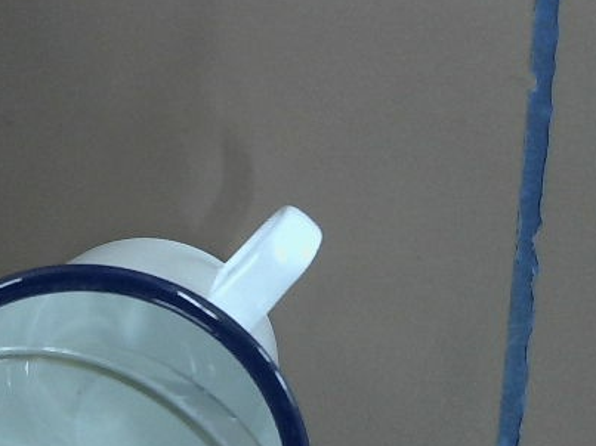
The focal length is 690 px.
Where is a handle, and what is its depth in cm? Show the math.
Pixel: (278, 253)
Edge pixels: (242, 243), (290, 286)
Span in the image = √((290 - 242)² + (286 - 243)²) = 64 px
True span ≈ 1.8 cm
Depth = focal length × true span / span in the image = 690 × 1.8 / 64 = 19.4 cm
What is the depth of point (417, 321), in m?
0.261
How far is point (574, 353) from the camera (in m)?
0.262
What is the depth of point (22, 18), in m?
0.249
